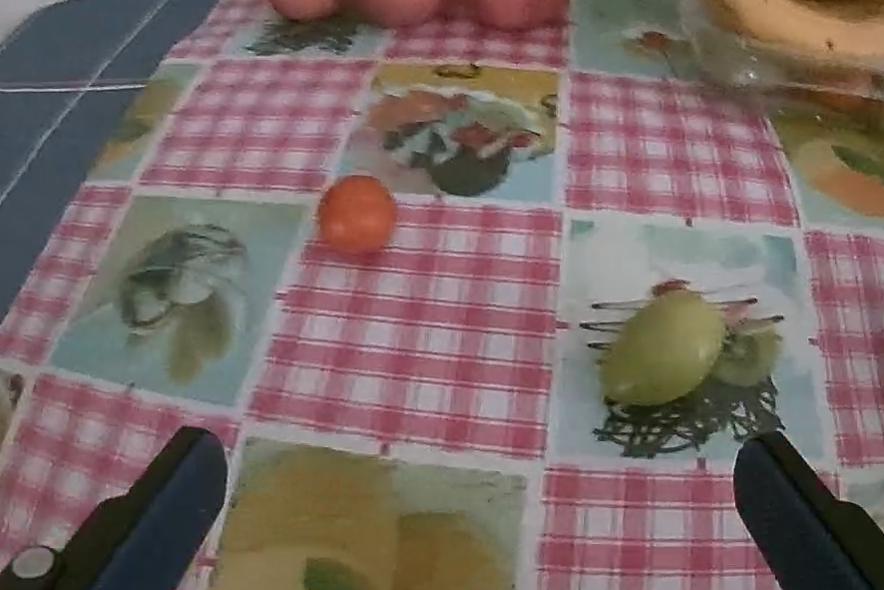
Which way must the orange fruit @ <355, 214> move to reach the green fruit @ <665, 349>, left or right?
Right.

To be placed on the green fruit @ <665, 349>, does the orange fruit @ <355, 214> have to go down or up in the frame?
Down.

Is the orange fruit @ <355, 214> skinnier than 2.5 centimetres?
No.

